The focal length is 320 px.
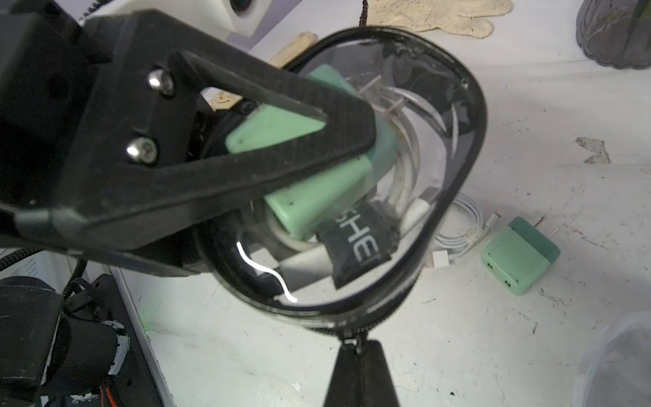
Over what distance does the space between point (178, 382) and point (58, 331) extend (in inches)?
4.64

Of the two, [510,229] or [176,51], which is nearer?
[176,51]

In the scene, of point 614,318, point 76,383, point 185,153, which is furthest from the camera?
point 76,383

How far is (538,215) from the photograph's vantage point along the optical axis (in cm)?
27.1

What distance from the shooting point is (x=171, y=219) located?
0.089 meters

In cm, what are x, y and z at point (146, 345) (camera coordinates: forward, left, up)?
(37.9, 19.1, -14.2)

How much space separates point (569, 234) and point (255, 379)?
1.005ft

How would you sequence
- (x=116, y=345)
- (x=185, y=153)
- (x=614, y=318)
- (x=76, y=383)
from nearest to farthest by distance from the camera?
(x=185, y=153) < (x=614, y=318) < (x=76, y=383) < (x=116, y=345)

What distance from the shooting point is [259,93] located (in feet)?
0.327

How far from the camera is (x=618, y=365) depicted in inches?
8.34

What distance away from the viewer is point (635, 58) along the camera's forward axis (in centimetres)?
27.6

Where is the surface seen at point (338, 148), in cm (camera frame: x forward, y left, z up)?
(9.0, -0.4, 1.5)

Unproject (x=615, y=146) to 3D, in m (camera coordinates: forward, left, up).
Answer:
(0.266, -0.271, 0.050)

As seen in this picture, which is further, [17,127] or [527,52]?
[527,52]

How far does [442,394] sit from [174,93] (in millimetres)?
265

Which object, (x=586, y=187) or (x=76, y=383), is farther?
(x=76, y=383)

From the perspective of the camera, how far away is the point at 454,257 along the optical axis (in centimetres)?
28.1

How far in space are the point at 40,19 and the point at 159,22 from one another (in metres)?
0.026

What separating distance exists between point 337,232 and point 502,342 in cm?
22.5

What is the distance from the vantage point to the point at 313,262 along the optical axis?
9.4 cm

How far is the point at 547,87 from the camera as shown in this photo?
0.316 meters

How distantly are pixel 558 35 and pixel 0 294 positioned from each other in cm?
59.5

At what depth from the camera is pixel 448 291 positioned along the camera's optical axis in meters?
0.276
